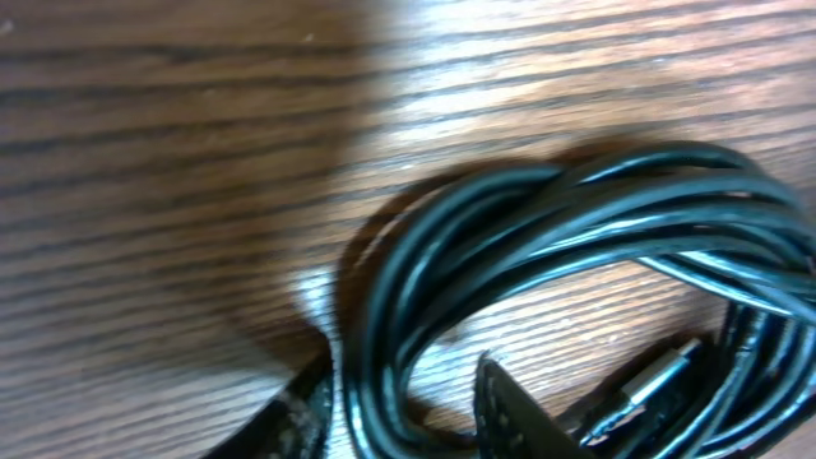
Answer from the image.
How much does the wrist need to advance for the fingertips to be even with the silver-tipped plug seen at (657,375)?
To be level with the silver-tipped plug seen at (657,375), the gripper must still advance 0.024 meters.
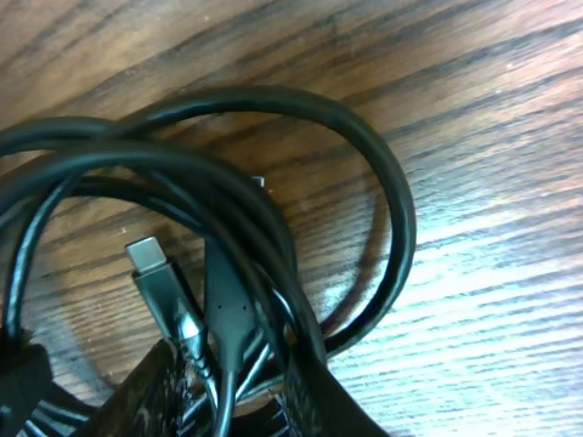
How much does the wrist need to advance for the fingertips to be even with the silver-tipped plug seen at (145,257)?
To be level with the silver-tipped plug seen at (145,257), the gripper must still advance 0.008 meters.
